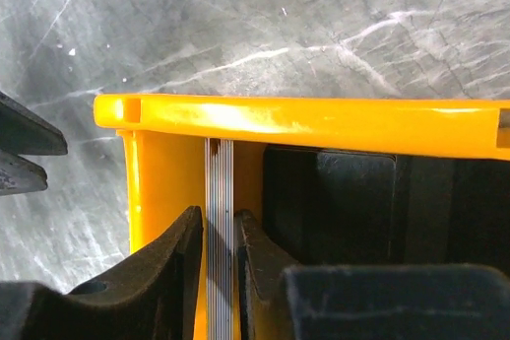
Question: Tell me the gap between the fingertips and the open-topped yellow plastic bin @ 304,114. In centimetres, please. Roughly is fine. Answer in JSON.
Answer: {"value_cm": 7}

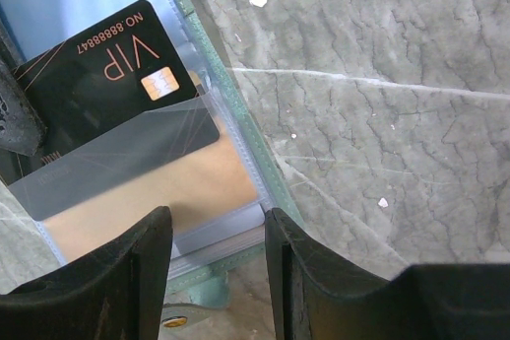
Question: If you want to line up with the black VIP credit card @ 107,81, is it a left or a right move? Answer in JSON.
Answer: {"value": "left"}

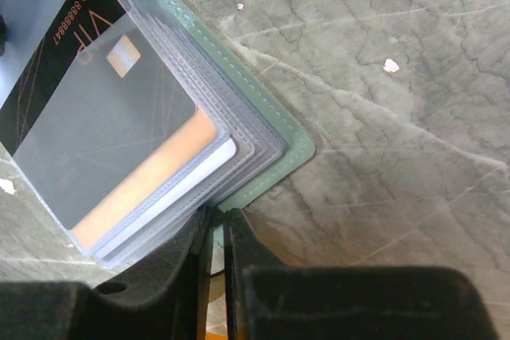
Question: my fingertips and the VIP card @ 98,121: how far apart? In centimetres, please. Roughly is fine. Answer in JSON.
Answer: {"value_cm": 6}

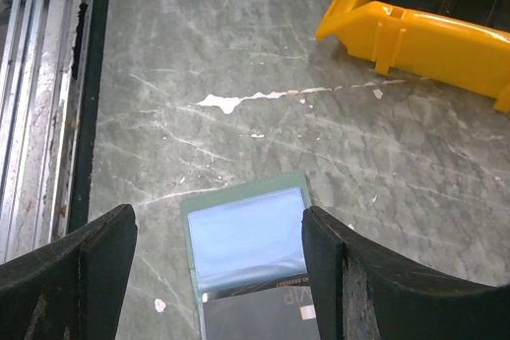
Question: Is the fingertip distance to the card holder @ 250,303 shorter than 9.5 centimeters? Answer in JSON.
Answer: {"value": false}

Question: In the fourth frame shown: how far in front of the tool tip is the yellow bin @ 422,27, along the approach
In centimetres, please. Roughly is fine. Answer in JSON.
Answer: {"value_cm": 14}

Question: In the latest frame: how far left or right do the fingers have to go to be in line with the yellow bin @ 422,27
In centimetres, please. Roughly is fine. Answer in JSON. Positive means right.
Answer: {"right_cm": 12}

